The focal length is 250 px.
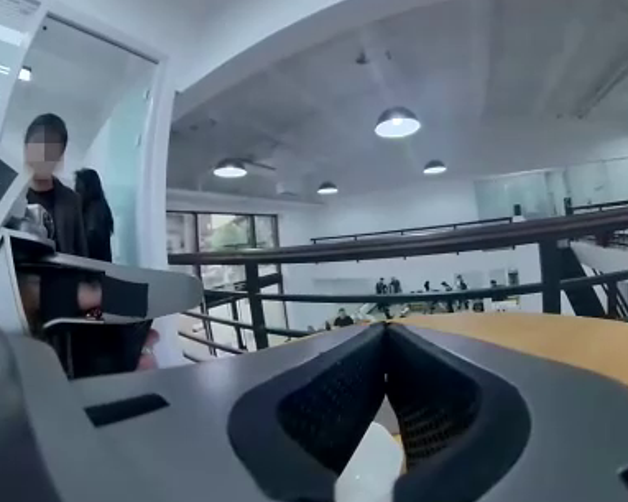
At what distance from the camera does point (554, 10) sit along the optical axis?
1161mm

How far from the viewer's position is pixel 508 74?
2528 mm

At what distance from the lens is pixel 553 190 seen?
377.8cm

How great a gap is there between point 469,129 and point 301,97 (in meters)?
3.73

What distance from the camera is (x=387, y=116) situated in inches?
87.87

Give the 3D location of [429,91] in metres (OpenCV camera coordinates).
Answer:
(1.815, -2.661, 3.300)

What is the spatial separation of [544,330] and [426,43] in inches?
138.85

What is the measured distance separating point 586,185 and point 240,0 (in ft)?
22.60

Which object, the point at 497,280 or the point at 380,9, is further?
the point at 497,280

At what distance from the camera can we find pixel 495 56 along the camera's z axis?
223.9 centimetres

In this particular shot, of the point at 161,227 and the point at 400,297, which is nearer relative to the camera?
the point at 400,297

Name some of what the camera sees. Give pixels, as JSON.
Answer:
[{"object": "white cup", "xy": [365, 471]}]

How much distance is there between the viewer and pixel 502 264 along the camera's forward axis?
4.70 metres

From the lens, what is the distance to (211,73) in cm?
141.4

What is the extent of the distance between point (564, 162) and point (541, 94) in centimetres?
176.2

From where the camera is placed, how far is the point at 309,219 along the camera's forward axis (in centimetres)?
731.8

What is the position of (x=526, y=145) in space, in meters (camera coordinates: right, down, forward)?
(4.559, -2.223, 3.805)

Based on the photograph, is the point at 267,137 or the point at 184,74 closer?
the point at 184,74
